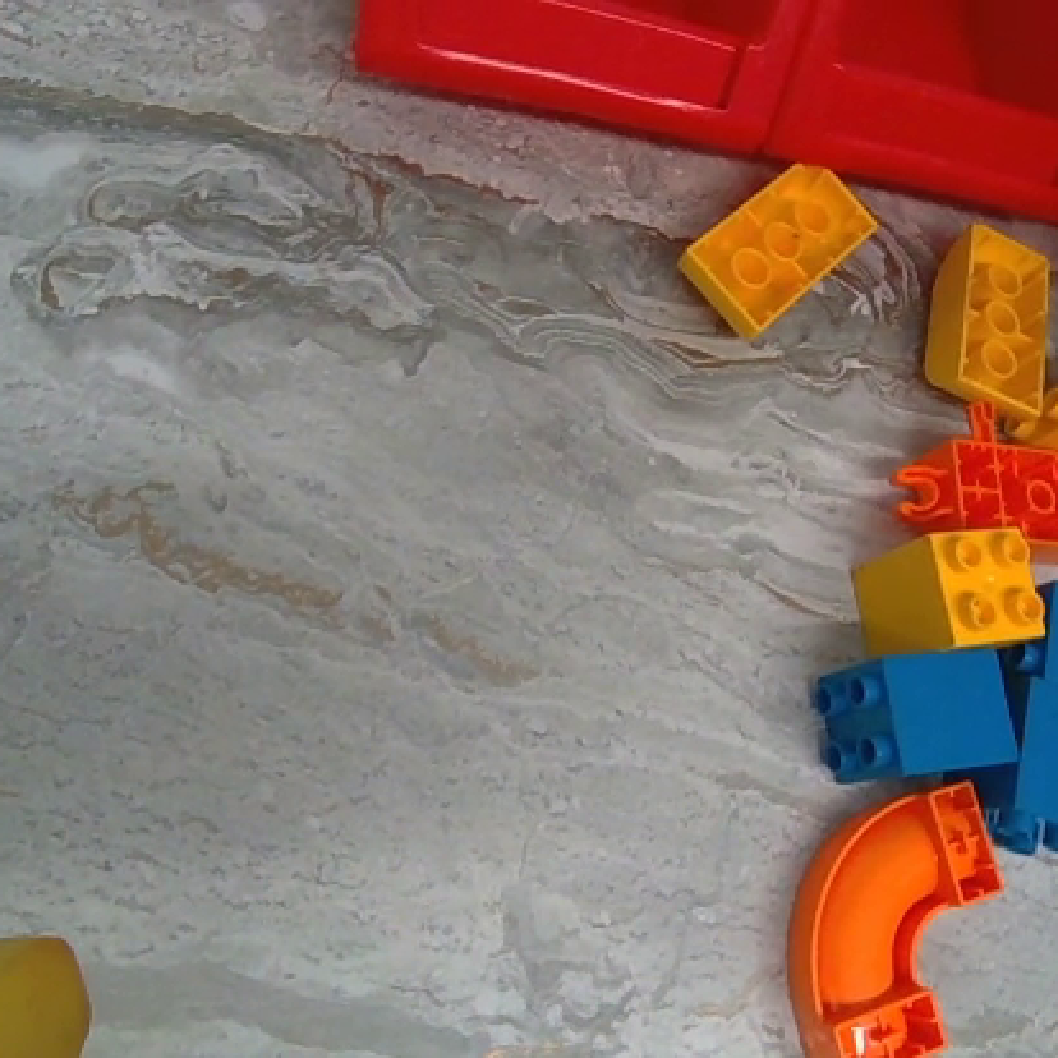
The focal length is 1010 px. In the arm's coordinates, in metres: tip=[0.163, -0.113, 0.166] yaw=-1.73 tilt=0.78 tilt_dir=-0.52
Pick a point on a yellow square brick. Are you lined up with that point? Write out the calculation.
Yellow square brick: pixel (990, 305)
Where the gripper would land, going straight down: (364, 931)
Gap right in the image ≈ 0.183 m
Gap up in the image ≈ 0.190 m
Image right, in the arm's axes = (cos(yaw), sin(yaw)) = (cos(-1.73), sin(-1.73)) = (-0.159, -0.987)
Image up, in the arm's axes = (-sin(yaw), cos(yaw)) = (0.987, -0.159)
Move = gap right × image right + gap up × image up = 0.183 × (-0.159, -0.987) + 0.190 × (0.987, -0.159) = (0.158, -0.211) m
Goal = tip + move = (0.163, -0.113) + (0.158, -0.211) = (0.321, -0.324) m
Distance to move = √(0.158² + (-0.211)²) = 0.264 m
Lined up (within 0.02 m)? 0.264 ≥ 0.02, so no
